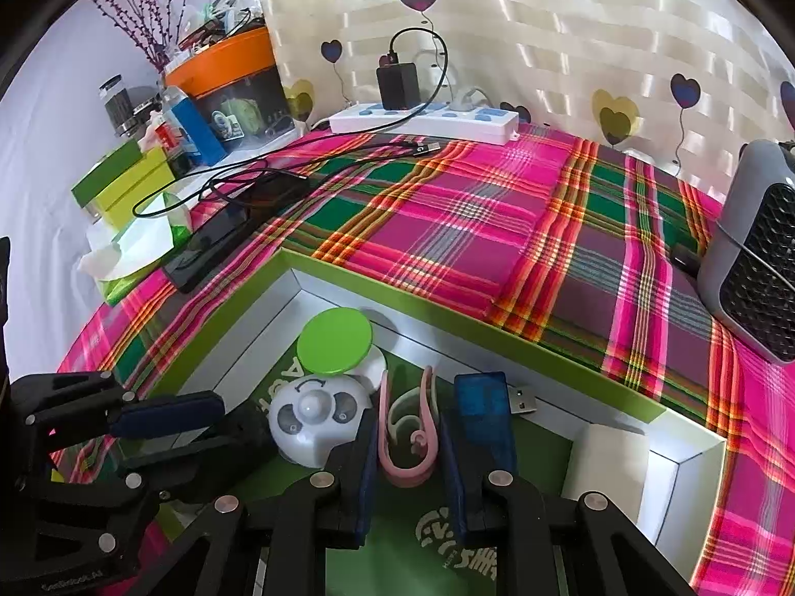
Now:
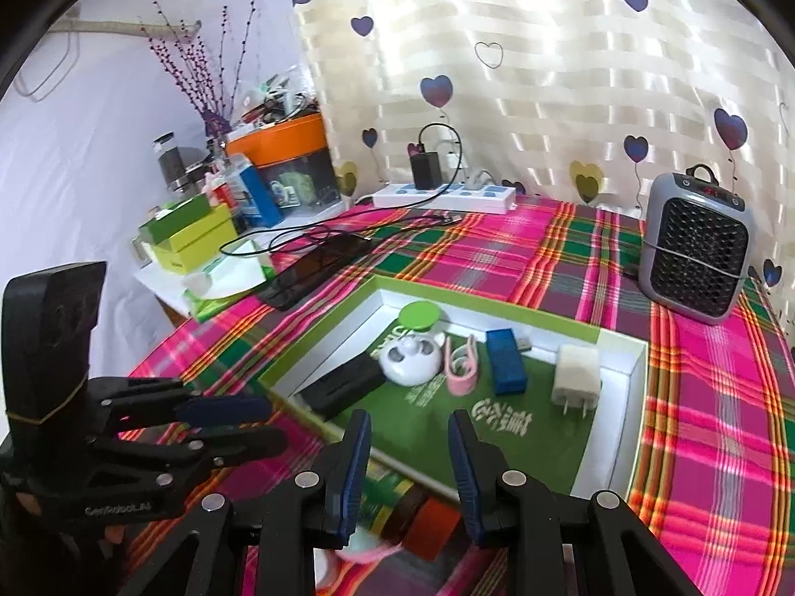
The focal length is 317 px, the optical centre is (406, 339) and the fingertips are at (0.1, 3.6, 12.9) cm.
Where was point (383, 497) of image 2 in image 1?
out of view
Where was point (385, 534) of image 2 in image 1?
out of view
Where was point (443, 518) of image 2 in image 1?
out of view
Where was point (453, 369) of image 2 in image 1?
[393, 441]
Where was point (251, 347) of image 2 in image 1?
[146, 352]
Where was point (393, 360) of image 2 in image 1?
[284, 430]
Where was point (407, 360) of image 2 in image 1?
[307, 432]
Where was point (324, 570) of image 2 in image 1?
out of view
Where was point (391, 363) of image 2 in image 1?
[281, 433]
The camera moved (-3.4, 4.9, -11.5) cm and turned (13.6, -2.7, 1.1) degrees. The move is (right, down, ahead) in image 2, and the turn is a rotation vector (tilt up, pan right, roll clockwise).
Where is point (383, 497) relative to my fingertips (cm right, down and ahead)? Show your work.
In image 1: out of view, so can't triangulate
Estimated depth ≈ 12.1 cm
Right of the camera ≈ -1.0 cm
Down from the camera ≈ 6.7 cm
Offset = (right, down, depth) - fingertips = (-1.0, 6.7, 12.1) - (0.1, 3.6, 12.9) = (-1.1, 3.1, -0.8) cm
Is that point where the fingertips would close? no
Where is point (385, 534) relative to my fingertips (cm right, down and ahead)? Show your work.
In image 1: out of view, so can't triangulate
Estimated depth ≈ 11.6 cm
Right of the camera ≈ -0.9 cm
Down from the camera ≈ 8.3 cm
Offset = (right, down, depth) - fingertips = (-0.9, 8.3, 11.6) - (0.1, 3.6, 12.9) = (-1.0, 4.7, -1.3) cm
Is that point where the fingertips would close? no
